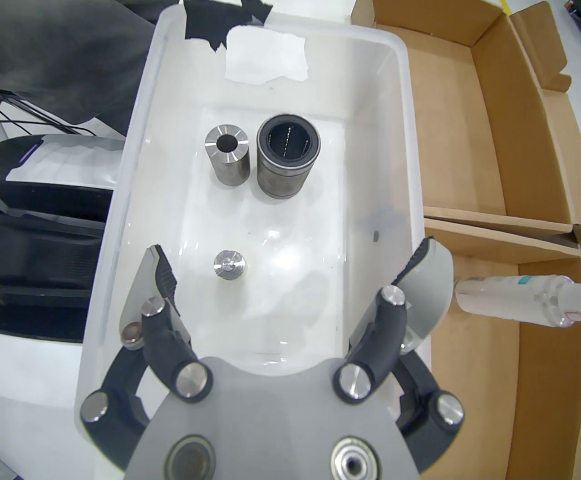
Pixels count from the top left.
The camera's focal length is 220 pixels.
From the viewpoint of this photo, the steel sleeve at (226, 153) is 18.8 cm away.
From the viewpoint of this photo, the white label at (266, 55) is 18.8 cm away.
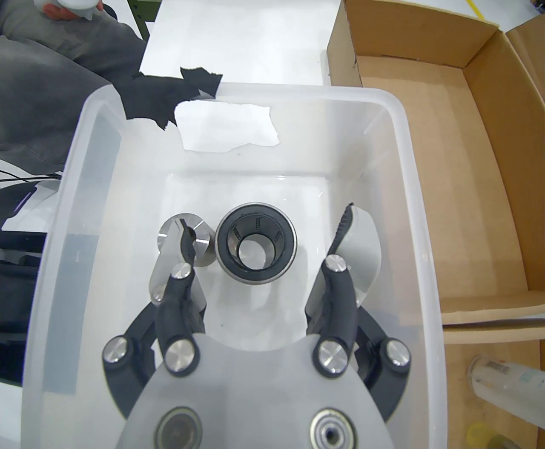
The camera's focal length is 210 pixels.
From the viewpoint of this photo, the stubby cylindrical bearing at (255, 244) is 19.7 cm away.
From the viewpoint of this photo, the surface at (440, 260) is 19.3 cm away.
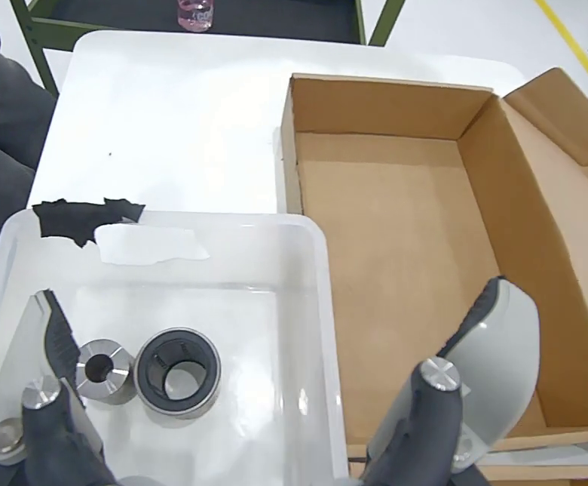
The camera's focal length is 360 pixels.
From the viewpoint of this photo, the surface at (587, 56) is 199.4 cm away.
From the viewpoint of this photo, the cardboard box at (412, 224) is 37.1 cm away.
